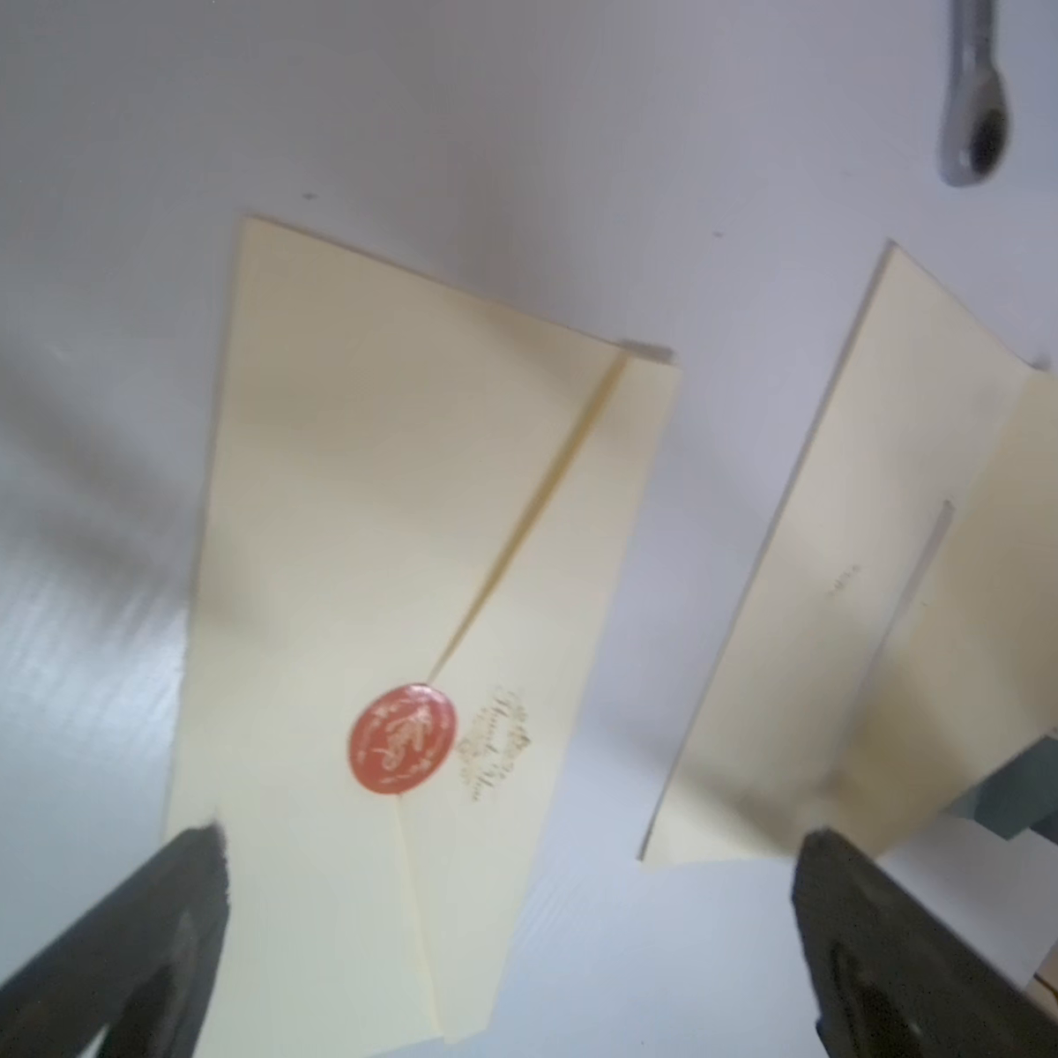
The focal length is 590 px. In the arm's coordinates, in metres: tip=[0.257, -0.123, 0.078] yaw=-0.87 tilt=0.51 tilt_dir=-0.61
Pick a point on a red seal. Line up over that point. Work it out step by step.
Red seal: pixel (405, 729)
Where the gripper would land: (385, 653)
Gap right in the picture ~ 0.003 m
Gap up in the picture ~ -0.022 m
Picture right, in the arm's axes = (cos(yaw), sin(yaw)) = (cos(-0.87), sin(-0.87)) = (0.645, -0.764)
Picture up, in the arm's axes = (-sin(yaw), cos(yaw)) = (0.764, 0.645)
Move = gap right * picture right + gap up * picture up = 0.003 * (0.645, -0.764) + (-0.022) * (0.764, 0.645) = (-0.015, -0.016) m
New position = tip + move = (0.257, -0.123) + (-0.015, -0.016) = (0.242, -0.139) m
Length of the move = sqrt((-0.015)**2 + (-0.016)**2) = 0.022 m
Lined up to begin with (within 0.02 m)? 0.022 >= 0.02, so no
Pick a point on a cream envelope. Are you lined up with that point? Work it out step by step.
Cream envelope: pixel (435, 443)
Where the gripper would land: (385, 653)
Gap right in the picture ~ 0.015 m
Gap up in the picture ~ 0.050 m
Picture right, in the arm's axes = (cos(yaw), sin(yaw)) = (cos(-0.87), sin(-0.87)) = (0.645, -0.764)
Picture up, in the arm's axes = (-sin(yaw), cos(yaw)) = (0.764, 0.645)
Move = gap right * picture right + gap up * picture up = 0.015 * (0.645, -0.764) + 0.050 * (0.764, 0.645) = (0.048, 0.021) m
New position = tip + move = (0.257, -0.123) + (0.048, 0.021) = (0.305, -0.102) m
Length of the move = sqrt(0.048**2 + 0.021**2) = 0.052 m
Lined up (within 0.02 m)? 0.052 >= 0.02, so no
